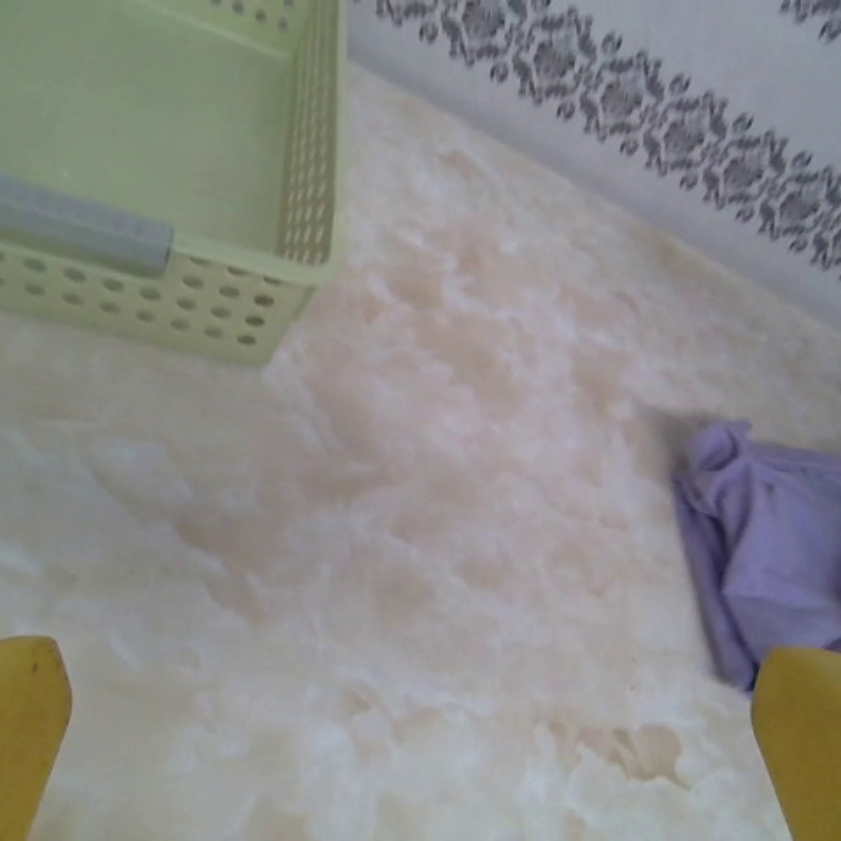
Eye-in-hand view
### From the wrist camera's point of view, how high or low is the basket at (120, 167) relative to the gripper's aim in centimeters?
Up 3.6 cm.

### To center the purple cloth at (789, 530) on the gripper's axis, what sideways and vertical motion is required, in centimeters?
Right 21.3 cm, down 14.9 cm.

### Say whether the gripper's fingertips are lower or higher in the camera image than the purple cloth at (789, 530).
Lower.

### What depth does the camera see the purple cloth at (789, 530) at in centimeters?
38.4 cm.

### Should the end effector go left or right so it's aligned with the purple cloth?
Right.

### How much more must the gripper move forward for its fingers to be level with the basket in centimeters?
31.5 cm.

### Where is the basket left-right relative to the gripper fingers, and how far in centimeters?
Left 15.4 cm.

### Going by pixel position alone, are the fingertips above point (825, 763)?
Yes.

